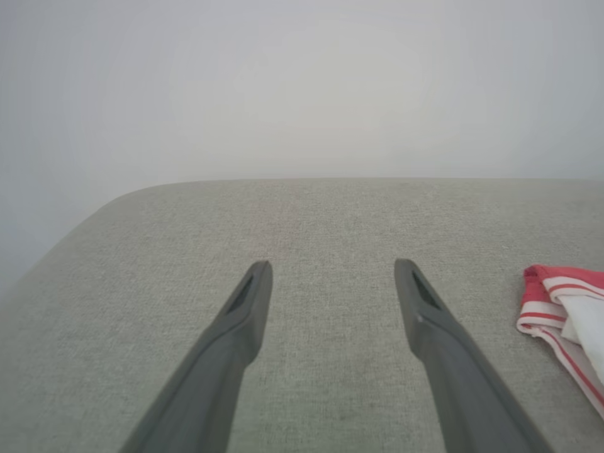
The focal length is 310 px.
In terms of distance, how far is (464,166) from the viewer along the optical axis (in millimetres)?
549

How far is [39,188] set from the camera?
665mm

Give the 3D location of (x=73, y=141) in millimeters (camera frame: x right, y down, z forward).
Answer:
(-418, -156, 597)

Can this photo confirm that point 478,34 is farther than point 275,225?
Yes

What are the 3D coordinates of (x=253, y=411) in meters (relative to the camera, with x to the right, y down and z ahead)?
(-0.026, 0.101, 0.174)

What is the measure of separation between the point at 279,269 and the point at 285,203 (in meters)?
0.113

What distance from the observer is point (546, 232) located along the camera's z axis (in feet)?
0.855

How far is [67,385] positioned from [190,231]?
6.34 inches

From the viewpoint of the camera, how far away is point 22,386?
211mm

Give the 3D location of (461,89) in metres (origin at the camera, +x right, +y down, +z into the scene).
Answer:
(0.264, -0.230, 0.474)

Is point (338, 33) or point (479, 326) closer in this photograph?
point (479, 326)

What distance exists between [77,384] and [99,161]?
1.726ft

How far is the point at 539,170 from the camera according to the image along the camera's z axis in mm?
536

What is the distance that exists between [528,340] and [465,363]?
0.541ft

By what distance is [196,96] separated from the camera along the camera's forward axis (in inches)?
20.81

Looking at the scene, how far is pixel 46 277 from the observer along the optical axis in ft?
1.010

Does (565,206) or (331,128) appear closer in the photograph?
(565,206)

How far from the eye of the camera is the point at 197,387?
2.54 inches

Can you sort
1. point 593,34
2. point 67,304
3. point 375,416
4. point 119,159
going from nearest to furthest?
point 375,416 → point 67,304 → point 593,34 → point 119,159

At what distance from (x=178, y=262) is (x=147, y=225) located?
9.6 cm

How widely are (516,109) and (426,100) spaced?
0.162 metres

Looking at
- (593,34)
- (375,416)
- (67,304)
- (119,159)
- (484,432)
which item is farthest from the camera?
(119,159)

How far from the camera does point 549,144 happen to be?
508 mm
